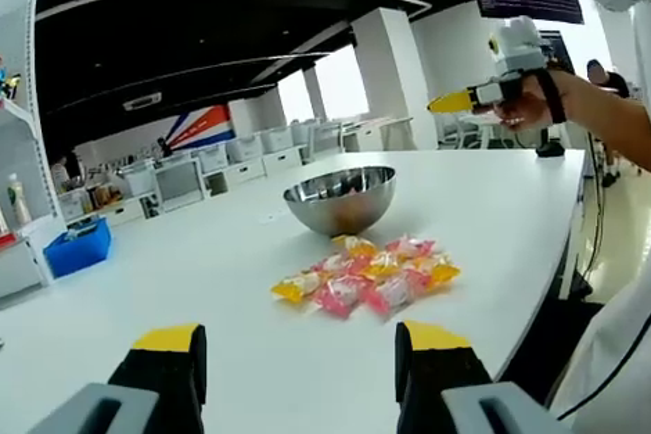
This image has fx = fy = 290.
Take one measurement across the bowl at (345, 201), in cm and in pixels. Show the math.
Real size ≈ 15.8 cm
Edge pixels: (295, 215), (393, 190)
Apparent size = √((393 - 295)² + (215 - 190)²) = 101 px
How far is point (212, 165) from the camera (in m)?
2.512
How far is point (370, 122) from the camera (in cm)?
356.2
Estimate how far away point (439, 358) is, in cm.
7.2
